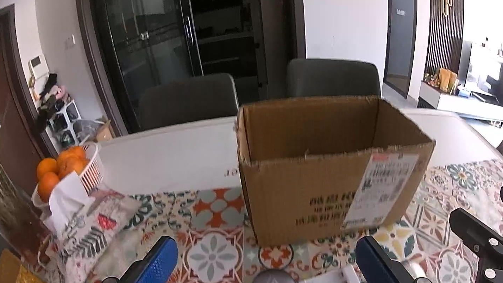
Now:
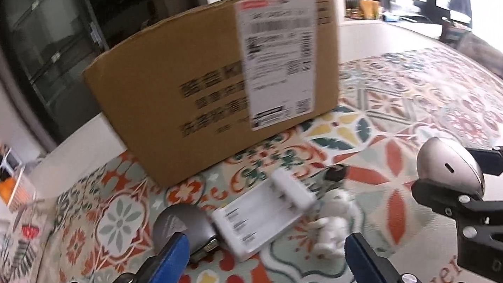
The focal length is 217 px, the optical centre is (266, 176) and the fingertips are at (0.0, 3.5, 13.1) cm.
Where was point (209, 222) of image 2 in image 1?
out of view
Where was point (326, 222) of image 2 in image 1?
out of view
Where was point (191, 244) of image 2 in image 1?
out of view
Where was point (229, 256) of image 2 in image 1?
out of view
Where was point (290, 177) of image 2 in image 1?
[354, 272]
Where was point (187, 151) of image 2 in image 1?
[291, 230]
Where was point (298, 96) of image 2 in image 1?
[377, 214]
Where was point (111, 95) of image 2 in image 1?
[259, 188]
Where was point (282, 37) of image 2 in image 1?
[388, 180]
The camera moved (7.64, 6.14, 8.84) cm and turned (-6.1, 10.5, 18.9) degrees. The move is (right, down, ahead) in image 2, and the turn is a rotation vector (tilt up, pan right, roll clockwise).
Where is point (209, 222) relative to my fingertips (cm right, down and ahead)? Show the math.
Same point in image 1: out of view, so can't triangulate
Depth ≈ 16.7 cm
Right of the camera ≈ -4.5 cm
Down from the camera ≈ 3.7 cm
From the fingertips = (right, down, depth) − fingertips = (-4.5, 3.7, 16.7) − (0.0, 3.5, 13.1) = (-4.5, 0.2, 3.6) cm
Between the fingers? no
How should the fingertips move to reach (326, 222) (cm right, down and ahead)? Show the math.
Same point in image 1: out of view, so can't triangulate
Depth ≈ 14.8 cm
Right of the camera = (x − centre x) × depth / focal length = (326 − 266) × 14.8 / 217 = 4.1 cm
Down from the camera = (y − centre y) × depth / focal length = (222 − 176) × 14.8 / 217 = 3.1 cm
From the fingertips = (right, down, depth) − fingertips = (4.1, 3.1, 14.8) − (0.0, 3.5, 13.1) = (4.1, -0.4, 1.7) cm
Between the fingers? no
